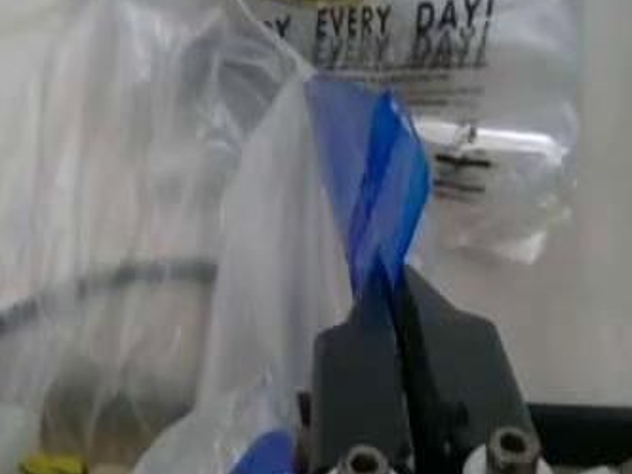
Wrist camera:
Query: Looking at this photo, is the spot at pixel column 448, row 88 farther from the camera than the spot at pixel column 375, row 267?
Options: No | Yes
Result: Yes
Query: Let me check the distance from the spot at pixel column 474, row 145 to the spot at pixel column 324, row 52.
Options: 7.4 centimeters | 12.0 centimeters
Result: 12.0 centimeters
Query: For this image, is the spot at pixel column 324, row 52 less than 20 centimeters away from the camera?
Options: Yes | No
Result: No
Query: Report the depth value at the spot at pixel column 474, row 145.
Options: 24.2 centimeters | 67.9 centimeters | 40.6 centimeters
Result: 40.6 centimeters
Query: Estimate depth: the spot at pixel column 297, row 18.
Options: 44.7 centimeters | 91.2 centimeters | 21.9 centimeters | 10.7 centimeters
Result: 44.7 centimeters
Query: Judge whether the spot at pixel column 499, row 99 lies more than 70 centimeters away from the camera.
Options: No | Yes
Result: No
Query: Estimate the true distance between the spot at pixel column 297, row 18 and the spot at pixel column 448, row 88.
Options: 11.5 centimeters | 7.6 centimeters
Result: 11.5 centimeters
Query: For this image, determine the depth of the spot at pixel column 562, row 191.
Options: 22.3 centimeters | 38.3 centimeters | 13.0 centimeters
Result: 38.3 centimeters
